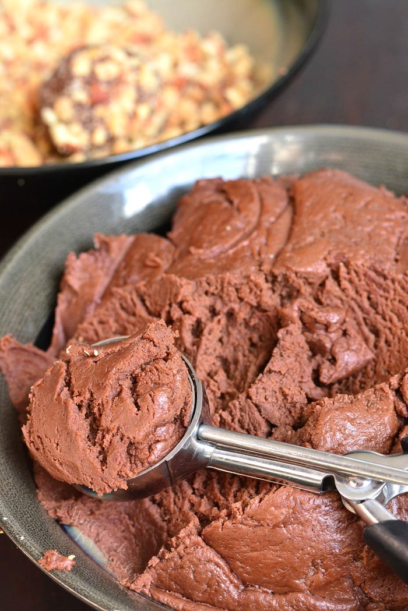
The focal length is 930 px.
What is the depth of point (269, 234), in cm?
25.0
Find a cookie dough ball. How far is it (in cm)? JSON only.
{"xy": [98, 100], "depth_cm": 31.1}
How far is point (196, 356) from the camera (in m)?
0.235
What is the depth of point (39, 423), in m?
0.212
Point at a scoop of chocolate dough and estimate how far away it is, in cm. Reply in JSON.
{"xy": [109, 409], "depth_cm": 20.7}
